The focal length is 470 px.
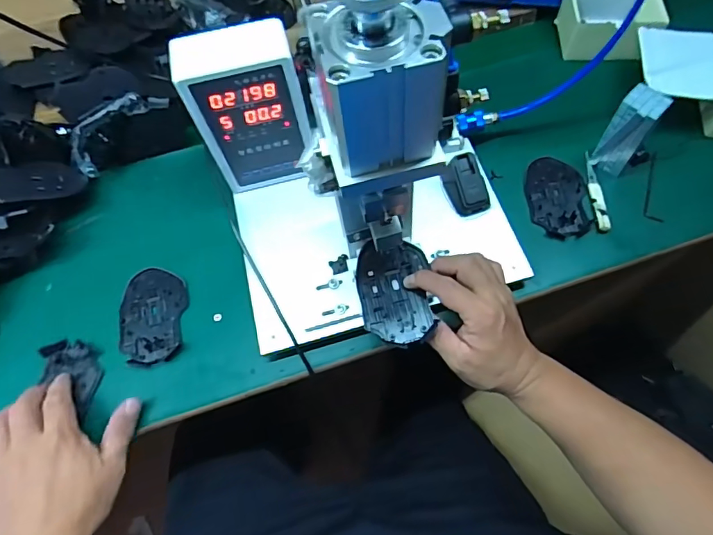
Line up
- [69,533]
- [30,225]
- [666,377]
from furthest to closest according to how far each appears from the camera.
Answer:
1. [666,377]
2. [30,225]
3. [69,533]

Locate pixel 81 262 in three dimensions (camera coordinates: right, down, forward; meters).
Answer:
(-0.330, -0.007, 0.592)

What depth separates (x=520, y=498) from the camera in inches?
25.48

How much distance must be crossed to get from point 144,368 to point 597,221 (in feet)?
1.780

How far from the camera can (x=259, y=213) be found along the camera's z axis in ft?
1.929

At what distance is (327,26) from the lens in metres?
0.245

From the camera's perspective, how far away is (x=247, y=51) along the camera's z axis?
17.33 inches

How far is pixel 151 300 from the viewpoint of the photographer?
0.559m

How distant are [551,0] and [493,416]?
64.3cm

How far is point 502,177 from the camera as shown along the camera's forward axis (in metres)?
0.597

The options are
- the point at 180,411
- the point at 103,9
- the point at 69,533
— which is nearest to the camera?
the point at 69,533

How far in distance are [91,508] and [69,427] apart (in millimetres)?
74

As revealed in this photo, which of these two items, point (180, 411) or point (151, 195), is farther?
point (151, 195)

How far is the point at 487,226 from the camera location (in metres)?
0.546

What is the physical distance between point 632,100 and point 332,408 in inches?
31.59

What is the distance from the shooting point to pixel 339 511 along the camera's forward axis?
1.947 ft

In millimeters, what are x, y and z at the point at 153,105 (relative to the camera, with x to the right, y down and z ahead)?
(-250, -200, 592)

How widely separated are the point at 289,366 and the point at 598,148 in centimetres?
45.0

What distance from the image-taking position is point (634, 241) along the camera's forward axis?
549mm

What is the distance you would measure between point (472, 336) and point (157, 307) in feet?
1.157

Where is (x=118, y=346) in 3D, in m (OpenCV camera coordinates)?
(-0.260, 0.086, 0.541)

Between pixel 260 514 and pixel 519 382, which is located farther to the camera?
pixel 260 514

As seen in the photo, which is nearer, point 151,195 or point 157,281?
point 157,281
